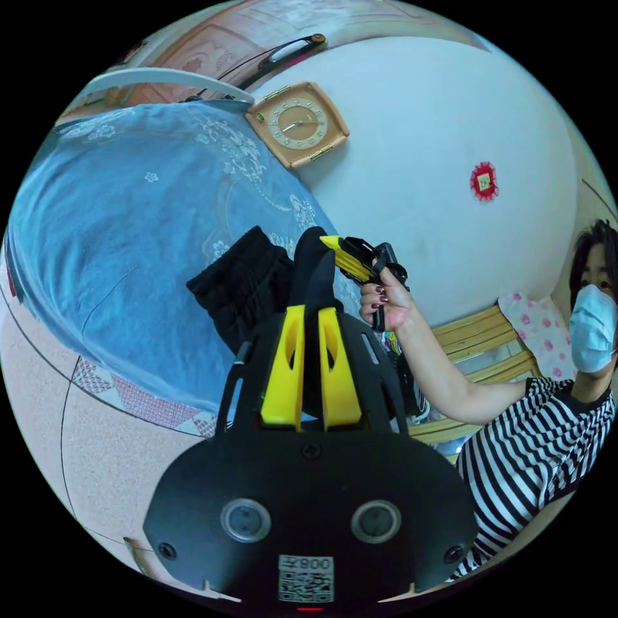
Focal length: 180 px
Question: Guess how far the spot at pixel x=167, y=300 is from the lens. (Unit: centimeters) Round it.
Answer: About 21cm.

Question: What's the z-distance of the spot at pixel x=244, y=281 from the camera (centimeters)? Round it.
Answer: About 29cm.

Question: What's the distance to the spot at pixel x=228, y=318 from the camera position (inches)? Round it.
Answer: About 10in.

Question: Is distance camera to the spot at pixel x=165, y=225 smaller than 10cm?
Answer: Nope.

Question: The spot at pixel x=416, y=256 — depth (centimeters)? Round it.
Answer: About 138cm.

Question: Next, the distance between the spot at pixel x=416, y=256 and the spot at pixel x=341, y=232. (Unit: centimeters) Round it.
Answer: About 70cm.

